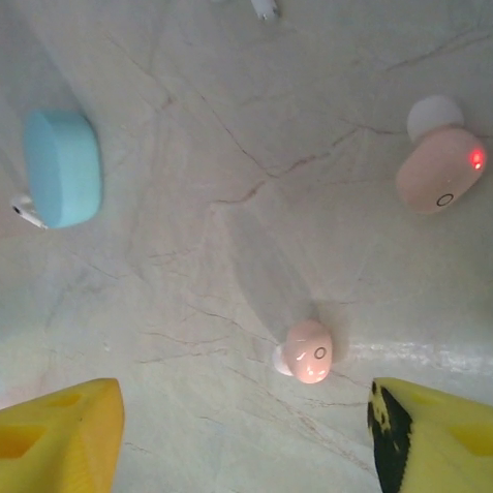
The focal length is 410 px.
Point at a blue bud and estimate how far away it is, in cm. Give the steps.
Pixel: (62, 167)
Endpoints: (57, 110), (69, 225)
Size in the image = sqrt((69 - 57)^2 + (225 - 110)^2) = 116 px
Physical size ≈ 5.6 cm
Distance from the camera = focal length * physical size / size in the image = 410 * 5.6 / 116 = 19.8 cm
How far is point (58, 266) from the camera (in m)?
0.274
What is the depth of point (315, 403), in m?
0.152
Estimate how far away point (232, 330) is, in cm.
17.3
